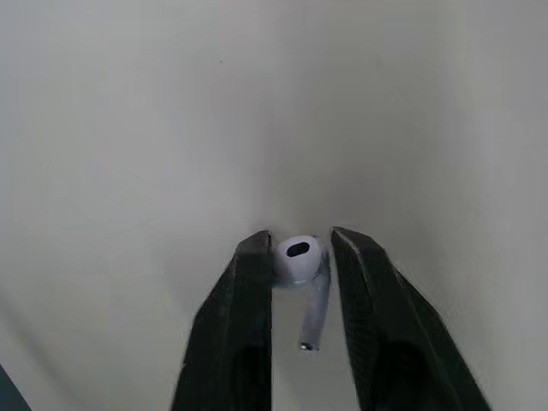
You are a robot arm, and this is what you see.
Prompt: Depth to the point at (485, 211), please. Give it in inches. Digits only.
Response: 4.1

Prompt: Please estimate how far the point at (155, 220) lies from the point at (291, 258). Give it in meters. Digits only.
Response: 0.047

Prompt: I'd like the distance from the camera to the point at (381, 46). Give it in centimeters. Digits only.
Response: 9.0

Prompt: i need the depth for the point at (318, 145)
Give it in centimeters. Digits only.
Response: 9.8

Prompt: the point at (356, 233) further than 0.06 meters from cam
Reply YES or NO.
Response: YES

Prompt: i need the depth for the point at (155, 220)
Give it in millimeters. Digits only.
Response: 108

